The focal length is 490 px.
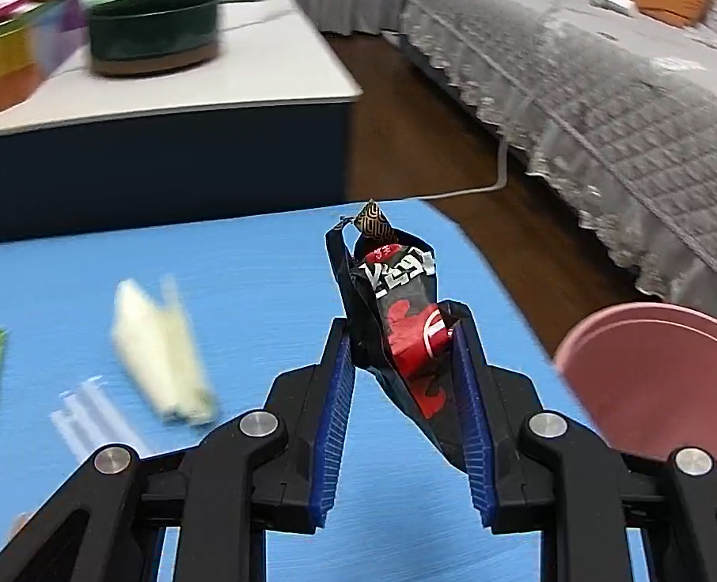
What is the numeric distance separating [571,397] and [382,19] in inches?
86.08

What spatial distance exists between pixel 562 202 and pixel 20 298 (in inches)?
41.38

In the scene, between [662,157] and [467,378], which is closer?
[467,378]

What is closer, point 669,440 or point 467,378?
point 467,378

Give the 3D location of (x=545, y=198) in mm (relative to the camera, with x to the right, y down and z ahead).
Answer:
(430, -205, 1049)

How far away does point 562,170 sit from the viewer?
0.88 metres

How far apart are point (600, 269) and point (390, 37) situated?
161.7 centimetres

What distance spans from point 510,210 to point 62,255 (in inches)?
34.91

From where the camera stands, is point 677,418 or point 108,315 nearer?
point 108,315

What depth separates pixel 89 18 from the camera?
0.34 m

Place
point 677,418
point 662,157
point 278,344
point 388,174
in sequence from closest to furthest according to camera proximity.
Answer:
point 278,344, point 677,418, point 662,157, point 388,174

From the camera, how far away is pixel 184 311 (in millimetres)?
314

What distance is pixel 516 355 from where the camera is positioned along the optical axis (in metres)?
0.30

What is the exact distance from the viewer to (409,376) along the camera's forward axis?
115 millimetres

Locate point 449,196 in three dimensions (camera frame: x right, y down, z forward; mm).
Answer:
(198, -206, 1039)

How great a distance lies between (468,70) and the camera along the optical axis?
116.8 centimetres

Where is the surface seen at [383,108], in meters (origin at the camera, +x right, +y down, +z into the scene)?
(0.071, -0.548, 1.396)

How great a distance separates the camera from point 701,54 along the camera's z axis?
2.318ft

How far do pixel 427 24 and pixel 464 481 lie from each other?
1.48 m

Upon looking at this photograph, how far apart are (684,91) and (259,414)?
0.74 meters

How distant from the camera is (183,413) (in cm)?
24.4

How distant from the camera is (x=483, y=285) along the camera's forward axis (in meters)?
0.35

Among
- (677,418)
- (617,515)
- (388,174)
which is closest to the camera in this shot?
(617,515)
